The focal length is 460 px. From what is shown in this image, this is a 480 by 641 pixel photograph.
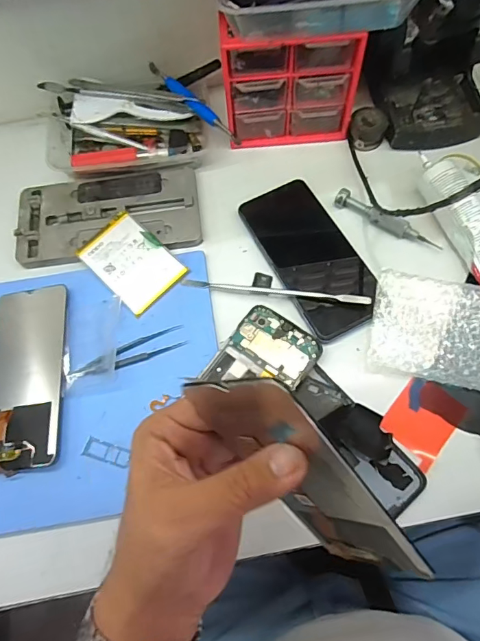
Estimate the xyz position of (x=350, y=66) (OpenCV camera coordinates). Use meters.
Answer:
(0.099, -0.228, 0.410)

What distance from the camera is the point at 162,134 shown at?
492mm

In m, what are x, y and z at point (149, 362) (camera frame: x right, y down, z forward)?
(-0.078, 0.036, 0.395)

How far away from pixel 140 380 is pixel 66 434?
0.073m

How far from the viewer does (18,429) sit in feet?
1.212

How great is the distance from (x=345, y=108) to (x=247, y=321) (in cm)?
24.2

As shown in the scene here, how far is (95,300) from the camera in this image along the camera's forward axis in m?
0.415

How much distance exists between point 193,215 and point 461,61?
30.8cm

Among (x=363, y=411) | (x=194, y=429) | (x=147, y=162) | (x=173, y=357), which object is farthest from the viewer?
(x=147, y=162)

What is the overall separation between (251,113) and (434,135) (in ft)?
0.604

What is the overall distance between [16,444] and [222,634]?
27.4 centimetres

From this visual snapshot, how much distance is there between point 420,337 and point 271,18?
286 mm

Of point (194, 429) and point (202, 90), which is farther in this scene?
point (202, 90)

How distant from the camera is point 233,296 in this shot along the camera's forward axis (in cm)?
42.2

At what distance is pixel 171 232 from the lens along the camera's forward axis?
1.449ft

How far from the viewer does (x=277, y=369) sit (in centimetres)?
37.7

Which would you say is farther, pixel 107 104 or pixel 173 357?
pixel 107 104

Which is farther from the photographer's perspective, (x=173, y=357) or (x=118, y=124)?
(x=118, y=124)

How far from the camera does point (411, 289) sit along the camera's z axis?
39.0 cm

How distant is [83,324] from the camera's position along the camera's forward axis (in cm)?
40.5

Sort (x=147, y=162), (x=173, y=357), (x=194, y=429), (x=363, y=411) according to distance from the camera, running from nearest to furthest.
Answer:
1. (x=194, y=429)
2. (x=363, y=411)
3. (x=173, y=357)
4. (x=147, y=162)

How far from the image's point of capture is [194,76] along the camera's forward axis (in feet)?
1.561

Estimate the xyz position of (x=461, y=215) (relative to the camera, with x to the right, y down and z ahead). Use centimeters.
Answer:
(19.7, -9.4, 40.7)
